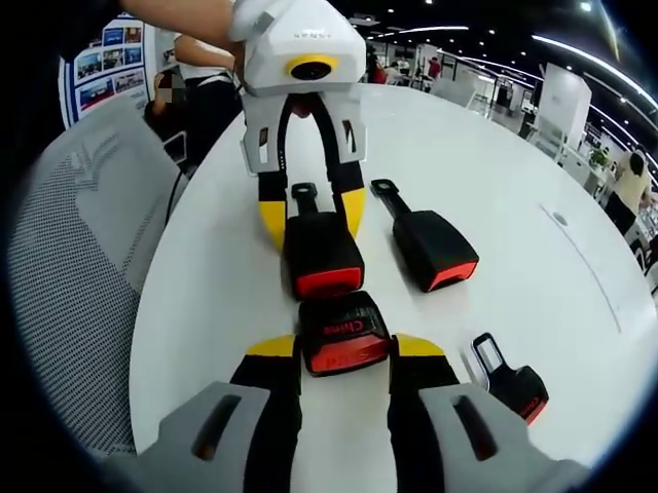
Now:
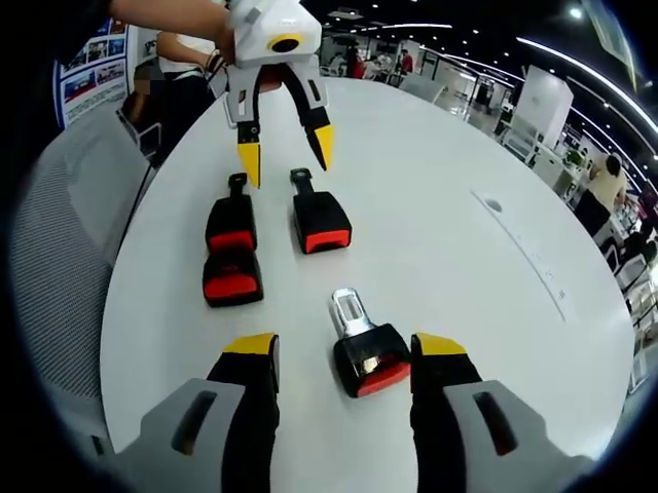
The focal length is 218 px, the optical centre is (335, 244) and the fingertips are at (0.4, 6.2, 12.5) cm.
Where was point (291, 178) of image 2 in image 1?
[373, 190]
